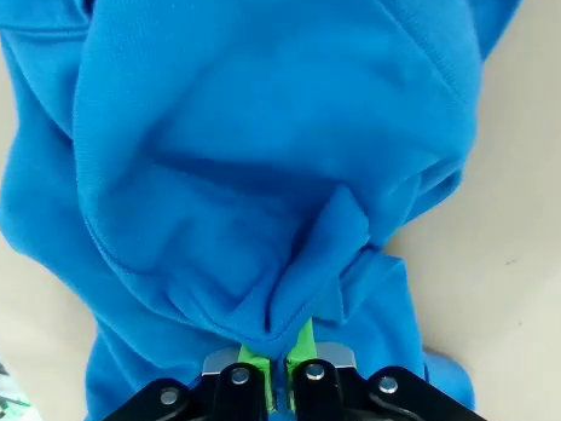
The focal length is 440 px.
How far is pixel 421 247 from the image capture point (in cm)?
18.1

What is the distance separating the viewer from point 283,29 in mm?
102

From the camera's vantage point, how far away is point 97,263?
0.428 ft

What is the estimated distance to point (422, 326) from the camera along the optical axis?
199mm

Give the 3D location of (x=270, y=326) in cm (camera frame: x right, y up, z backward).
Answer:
(-0.3, -3.2, -12.1)

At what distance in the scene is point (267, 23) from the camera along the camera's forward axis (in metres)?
0.101

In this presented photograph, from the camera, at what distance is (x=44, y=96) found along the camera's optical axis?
0.111 meters

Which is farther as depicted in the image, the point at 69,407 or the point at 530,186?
the point at 69,407

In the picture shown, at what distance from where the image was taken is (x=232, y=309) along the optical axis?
12.4 cm

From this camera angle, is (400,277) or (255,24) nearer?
(255,24)

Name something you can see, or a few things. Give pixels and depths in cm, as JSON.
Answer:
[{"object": "blue cloth", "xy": [255, 168], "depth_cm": 12.5}]

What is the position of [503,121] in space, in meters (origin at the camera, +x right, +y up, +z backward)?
(0.084, 0.034, -0.150)

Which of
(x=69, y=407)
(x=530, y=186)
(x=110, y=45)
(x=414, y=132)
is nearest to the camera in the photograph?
(x=110, y=45)

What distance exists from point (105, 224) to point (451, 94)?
0.099 meters

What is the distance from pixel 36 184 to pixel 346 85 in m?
0.096

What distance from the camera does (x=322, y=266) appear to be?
0.414 ft

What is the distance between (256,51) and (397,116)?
0.041 metres

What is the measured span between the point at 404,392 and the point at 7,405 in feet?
2.264
